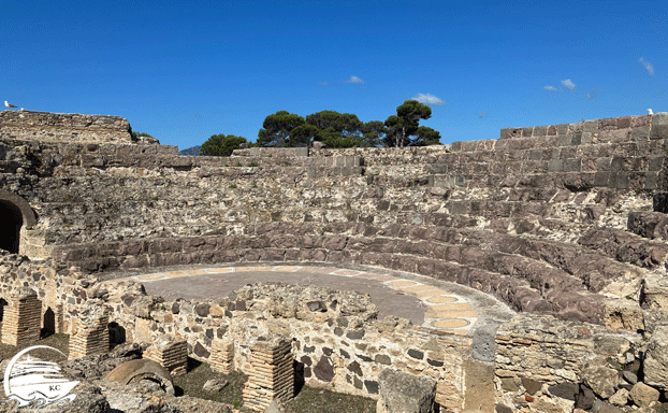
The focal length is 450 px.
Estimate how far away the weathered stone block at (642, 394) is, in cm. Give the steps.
Opposite edges: (631, 389), (657, 401)
True size ≈ 25.6 cm
Size in the image = √((657 − 631)² + (401 − 389)²) = 29 px
Distance = focal length × true size ÷ size in the image = 450 × 25.6 ÷ 29 = 397.2 cm
